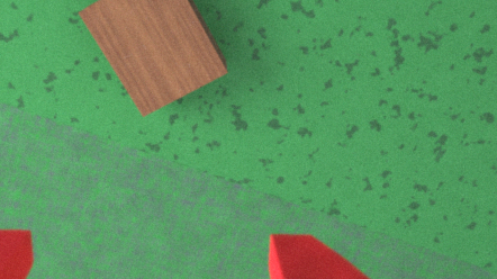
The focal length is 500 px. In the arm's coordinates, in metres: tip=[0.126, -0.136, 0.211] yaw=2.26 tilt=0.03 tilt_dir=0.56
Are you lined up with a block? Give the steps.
Block: pixel (155, 38)
Going straight down, the gripper lands at: (187, 41)
Offset right in the image ~ -0.018 m
Offset up in the image ~ 0.002 m
Image right, in the arm's axes = (cos(yaw), sin(yaw)) = (cos(2.26), sin(2.26)) = (-0.636, 0.772)
Image up, in the arm's axes = (-sin(yaw), cos(yaw)) = (-0.772, -0.636)
Move = offset right * image right + offset up * image up = -0.018 * (-0.636, 0.772) + 0.002 * (-0.772, -0.636) = (0.010, -0.015) m
New position = tip + move = (0.126, -0.136) + (0.010, -0.015) = (0.136, -0.151) m
Distance to move = sqrt(0.010**2 + (-0.015)**2) = 0.018 m
Lined up (within 0.02 m)? 0.018 < 0.02, so yes
